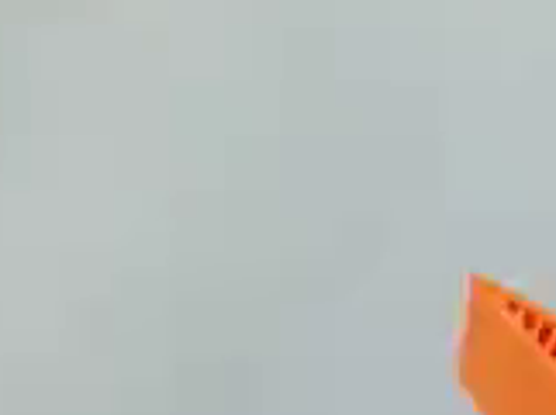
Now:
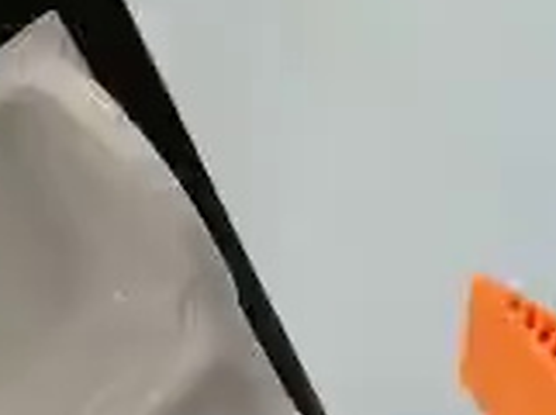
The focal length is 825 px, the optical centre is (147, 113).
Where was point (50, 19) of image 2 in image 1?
moved
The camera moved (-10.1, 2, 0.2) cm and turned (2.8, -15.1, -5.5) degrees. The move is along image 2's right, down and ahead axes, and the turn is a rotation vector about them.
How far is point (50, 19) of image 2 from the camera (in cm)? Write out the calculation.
Same point in image 1: it moved, so can't triangulate
Depth by eye ≈ 29.2 cm
